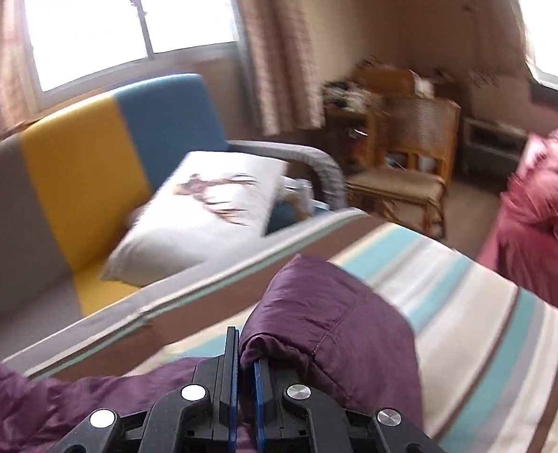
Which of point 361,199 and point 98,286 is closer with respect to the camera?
point 98,286

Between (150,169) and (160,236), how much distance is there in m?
0.484

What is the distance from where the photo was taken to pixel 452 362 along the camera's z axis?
194 mm

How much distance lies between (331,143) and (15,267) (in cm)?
158.8

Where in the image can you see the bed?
(503, 350)

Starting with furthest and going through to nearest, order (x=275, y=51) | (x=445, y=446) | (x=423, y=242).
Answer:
(x=275, y=51) → (x=423, y=242) → (x=445, y=446)

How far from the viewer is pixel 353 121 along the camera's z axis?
5.153ft

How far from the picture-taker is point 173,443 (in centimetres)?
4.7

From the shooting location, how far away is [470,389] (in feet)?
0.547

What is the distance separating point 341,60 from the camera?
69.36 inches

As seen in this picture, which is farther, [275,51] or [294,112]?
[294,112]

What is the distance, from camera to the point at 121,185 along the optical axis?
884mm

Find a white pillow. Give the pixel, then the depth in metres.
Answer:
(206, 209), 0.638 metres

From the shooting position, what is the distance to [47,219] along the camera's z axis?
72.7cm

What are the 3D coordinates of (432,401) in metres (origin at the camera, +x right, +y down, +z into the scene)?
(0.120, 0.124, 0.167)

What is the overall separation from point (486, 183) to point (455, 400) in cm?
227.3

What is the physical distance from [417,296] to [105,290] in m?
0.722

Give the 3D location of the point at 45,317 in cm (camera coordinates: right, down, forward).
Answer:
(-64.7, 23.7, 58.8)

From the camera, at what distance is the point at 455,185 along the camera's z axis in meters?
1.795
